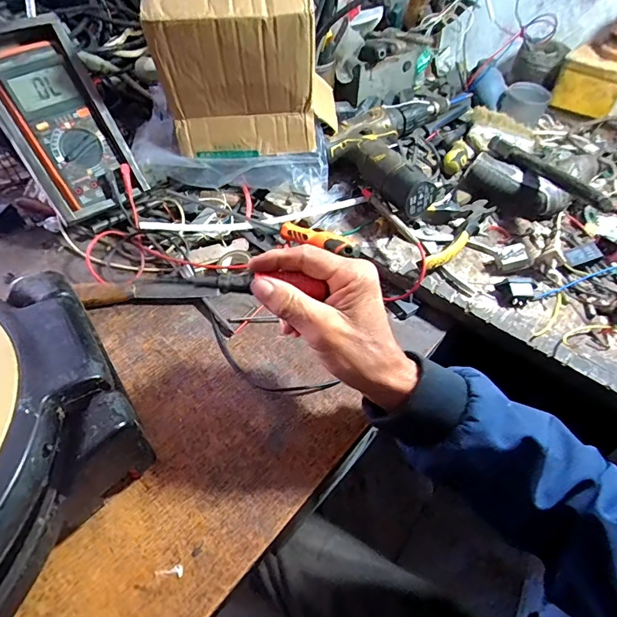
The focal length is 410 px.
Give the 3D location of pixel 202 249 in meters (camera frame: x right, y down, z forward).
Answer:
(-0.130, -0.073, 0.508)

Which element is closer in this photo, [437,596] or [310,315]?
[310,315]

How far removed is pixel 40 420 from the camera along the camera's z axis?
10.33 inches

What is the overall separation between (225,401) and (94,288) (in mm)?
194

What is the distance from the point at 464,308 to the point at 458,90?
0.537 meters

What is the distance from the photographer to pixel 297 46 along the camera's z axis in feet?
1.448

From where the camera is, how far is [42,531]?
0.260 m

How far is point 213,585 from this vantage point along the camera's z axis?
30.4cm

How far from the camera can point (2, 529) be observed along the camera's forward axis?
226 millimetres

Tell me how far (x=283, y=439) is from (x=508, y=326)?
0.256 meters

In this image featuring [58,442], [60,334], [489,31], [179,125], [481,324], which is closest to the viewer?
[58,442]

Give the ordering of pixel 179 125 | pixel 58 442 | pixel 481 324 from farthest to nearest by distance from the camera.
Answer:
pixel 179 125
pixel 481 324
pixel 58 442

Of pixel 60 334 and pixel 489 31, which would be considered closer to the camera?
pixel 60 334

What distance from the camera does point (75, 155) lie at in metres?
0.488

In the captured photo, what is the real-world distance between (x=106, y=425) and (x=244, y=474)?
0.130 meters

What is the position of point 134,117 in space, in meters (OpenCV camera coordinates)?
(-0.262, -0.288, 0.624)

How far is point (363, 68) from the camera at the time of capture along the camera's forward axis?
703mm

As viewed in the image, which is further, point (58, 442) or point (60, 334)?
point (60, 334)

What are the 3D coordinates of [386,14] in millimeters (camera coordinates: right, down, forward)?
(153, -575, 809)

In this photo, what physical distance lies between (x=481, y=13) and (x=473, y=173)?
44.5cm

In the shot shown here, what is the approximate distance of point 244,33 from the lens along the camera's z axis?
42.2 cm

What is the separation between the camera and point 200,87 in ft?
1.526

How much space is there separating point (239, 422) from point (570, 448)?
28.3 cm
